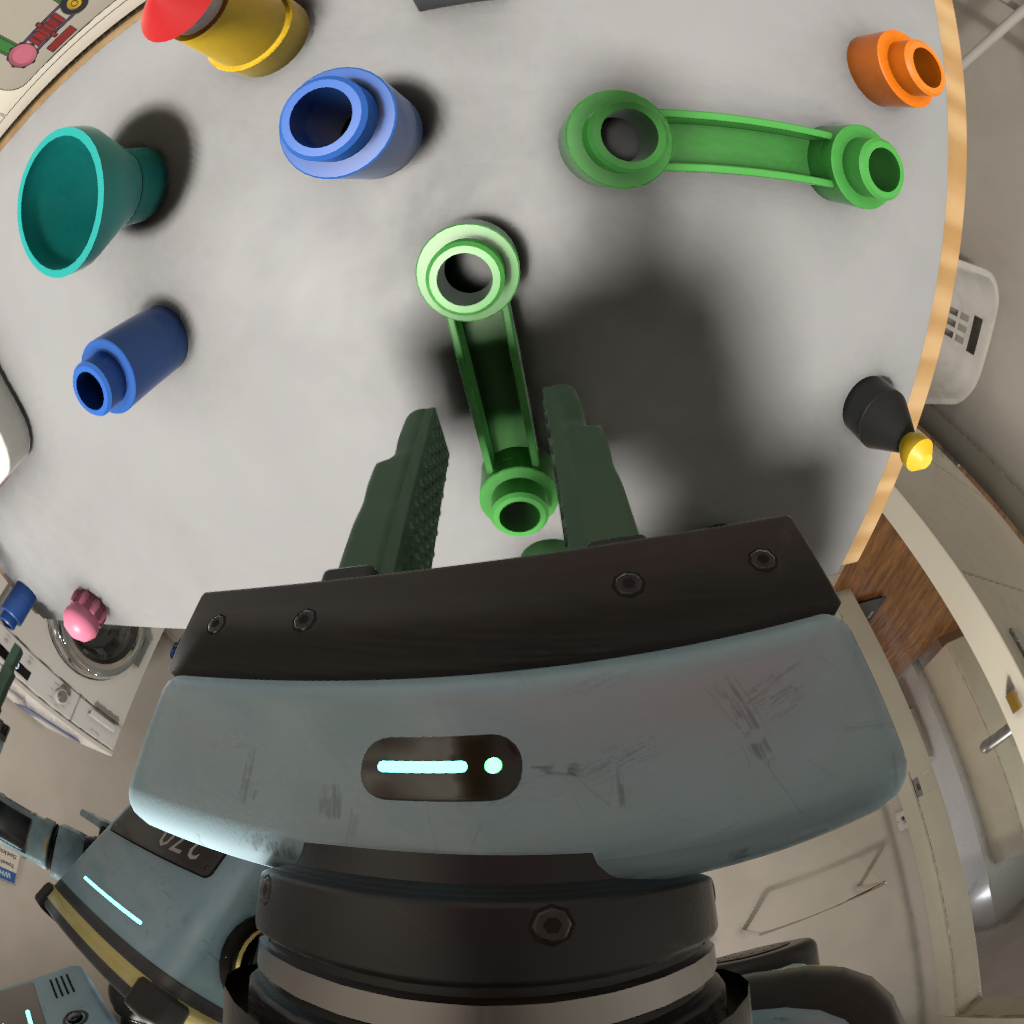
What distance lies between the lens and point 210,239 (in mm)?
126

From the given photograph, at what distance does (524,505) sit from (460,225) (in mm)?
121

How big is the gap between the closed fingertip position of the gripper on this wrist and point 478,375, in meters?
0.03

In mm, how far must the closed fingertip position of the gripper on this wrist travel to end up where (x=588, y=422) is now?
56

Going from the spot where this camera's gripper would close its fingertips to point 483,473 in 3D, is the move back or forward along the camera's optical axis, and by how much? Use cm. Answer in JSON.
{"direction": "forward", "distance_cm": 4.4}

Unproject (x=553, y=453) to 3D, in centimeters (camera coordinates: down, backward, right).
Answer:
(-1.5, -11.6, 1.1)

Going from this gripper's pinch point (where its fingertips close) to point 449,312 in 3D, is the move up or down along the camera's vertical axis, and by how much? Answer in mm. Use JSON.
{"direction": "up", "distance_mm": 31}

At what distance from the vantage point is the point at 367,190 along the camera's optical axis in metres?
0.12

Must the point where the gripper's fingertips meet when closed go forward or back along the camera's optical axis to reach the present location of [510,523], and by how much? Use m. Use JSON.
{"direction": "forward", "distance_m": 0.042}

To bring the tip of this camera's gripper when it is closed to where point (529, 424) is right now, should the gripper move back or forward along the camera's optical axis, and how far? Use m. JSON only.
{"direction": "forward", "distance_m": 0.021}

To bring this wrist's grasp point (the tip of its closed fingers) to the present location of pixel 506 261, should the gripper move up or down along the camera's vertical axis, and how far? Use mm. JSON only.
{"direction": "up", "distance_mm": 49}

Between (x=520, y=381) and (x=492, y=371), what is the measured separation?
0.02 meters

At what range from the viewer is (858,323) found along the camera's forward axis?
15.0cm

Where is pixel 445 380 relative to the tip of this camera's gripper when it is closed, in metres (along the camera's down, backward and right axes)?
(-0.023, -0.026, -0.021)

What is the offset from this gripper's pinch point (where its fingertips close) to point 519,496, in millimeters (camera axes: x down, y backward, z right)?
(24, -26, 9)

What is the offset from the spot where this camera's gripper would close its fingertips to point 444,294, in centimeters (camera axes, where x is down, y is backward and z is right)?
(-3.7, 2.3, -1.5)

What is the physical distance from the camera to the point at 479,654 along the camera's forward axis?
56 mm

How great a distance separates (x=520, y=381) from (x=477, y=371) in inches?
0.82

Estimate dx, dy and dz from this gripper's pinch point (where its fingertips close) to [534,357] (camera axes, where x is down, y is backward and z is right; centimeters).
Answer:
(-3.0, -2.0, 1.5)

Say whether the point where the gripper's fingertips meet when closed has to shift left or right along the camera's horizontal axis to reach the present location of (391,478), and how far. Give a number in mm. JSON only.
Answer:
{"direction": "left", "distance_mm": 25}
